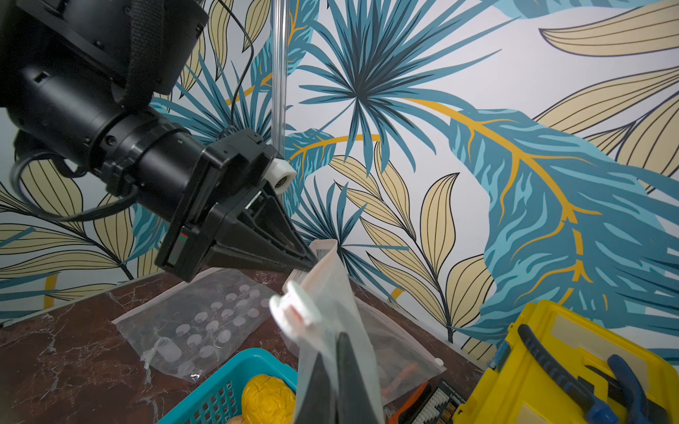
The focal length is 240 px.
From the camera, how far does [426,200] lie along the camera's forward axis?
54.5cm

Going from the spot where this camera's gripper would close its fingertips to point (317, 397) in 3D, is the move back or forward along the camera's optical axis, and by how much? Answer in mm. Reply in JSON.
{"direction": "back", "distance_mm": 31}

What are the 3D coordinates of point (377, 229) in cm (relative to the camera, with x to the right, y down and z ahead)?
(11.9, 5.0, 64.4)

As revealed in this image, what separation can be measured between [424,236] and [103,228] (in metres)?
0.76

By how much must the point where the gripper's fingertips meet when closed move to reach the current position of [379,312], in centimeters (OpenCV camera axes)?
(10.7, 17.6, 46.4)

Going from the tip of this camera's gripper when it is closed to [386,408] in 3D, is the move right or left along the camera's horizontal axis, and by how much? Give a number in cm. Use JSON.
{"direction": "right", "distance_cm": 8.5}

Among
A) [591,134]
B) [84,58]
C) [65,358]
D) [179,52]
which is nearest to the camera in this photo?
[84,58]

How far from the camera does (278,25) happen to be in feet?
2.30

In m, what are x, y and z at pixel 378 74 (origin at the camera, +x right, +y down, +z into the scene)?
(0.106, -0.299, 0.566)

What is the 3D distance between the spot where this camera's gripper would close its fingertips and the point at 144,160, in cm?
14.5

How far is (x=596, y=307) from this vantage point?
39.1cm

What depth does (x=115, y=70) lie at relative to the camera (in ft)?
0.42

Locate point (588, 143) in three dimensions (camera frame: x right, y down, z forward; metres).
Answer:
(0.392, -0.094, 0.365)

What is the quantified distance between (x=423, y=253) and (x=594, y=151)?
33.2 centimetres

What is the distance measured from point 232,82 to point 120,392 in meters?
0.68

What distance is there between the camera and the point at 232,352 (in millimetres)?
448

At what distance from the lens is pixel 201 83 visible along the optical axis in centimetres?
61.9

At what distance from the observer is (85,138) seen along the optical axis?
133 millimetres

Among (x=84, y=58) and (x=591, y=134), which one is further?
(x=591, y=134)

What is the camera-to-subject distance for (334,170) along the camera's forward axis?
70.9cm

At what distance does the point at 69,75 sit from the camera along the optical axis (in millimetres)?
134

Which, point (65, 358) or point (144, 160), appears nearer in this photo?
point (144, 160)

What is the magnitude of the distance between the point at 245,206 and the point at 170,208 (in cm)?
4.4

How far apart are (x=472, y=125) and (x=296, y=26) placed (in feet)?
1.85

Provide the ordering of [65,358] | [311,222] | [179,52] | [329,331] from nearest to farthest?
1. [329,331]
2. [179,52]
3. [65,358]
4. [311,222]

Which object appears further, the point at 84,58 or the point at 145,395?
the point at 145,395

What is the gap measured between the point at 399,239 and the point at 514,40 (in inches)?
16.51
